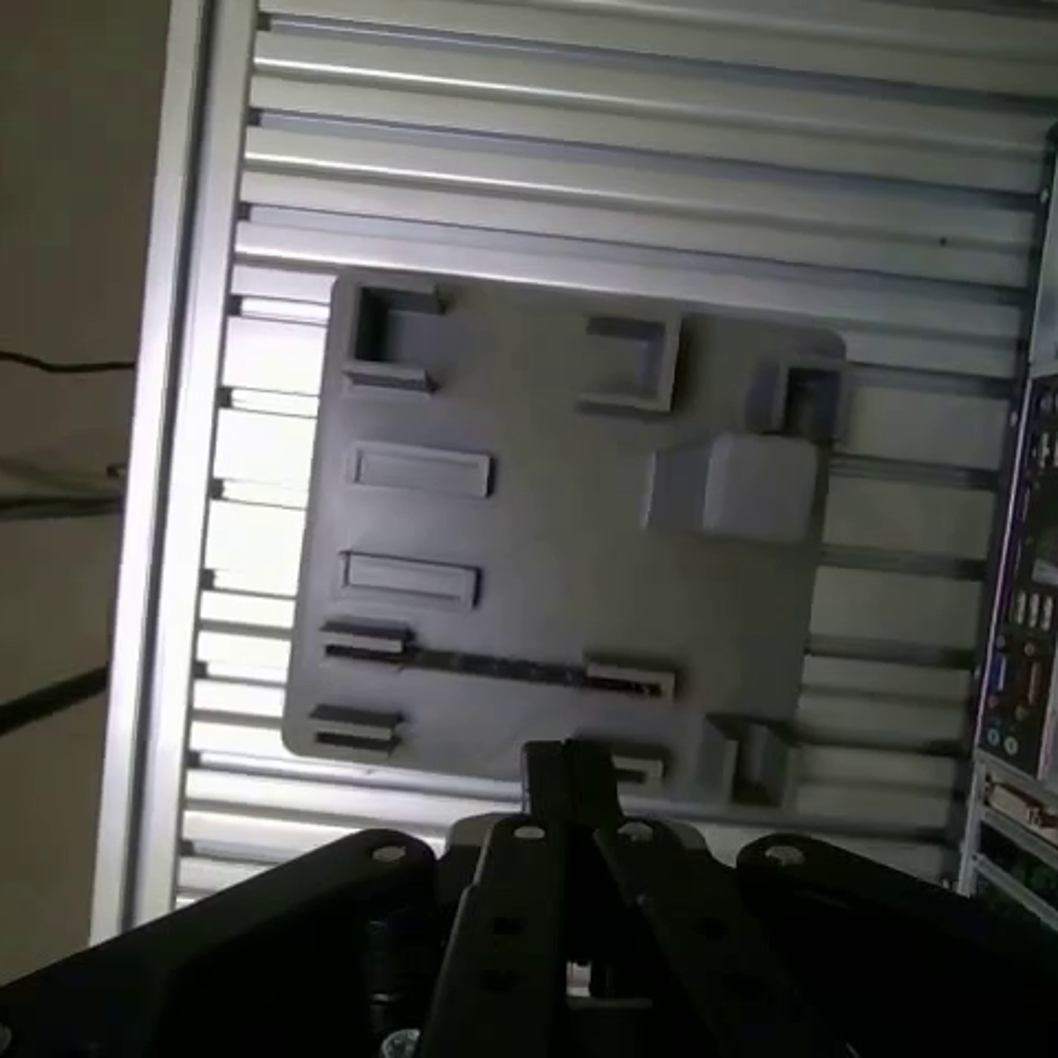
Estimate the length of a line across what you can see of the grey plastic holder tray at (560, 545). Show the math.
Actual size: about 21.5 cm
Edges: (310, 509), (814, 568)
Apparent size = sqrt((814 - 310)^2 + (568 - 509)^2) = 507 px
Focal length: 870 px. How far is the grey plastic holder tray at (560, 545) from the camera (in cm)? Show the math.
Depth = focal length * actual size / apparent size = 870 * 21.5 / 507 = 36.9 cm
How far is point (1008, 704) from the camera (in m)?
0.344
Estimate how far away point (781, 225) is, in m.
0.366
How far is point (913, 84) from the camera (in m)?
0.362
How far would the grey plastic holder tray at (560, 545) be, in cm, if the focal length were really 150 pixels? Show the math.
Depth = focal length * actual size / apparent size = 150 * 21.5 / 507 = 6.4 cm
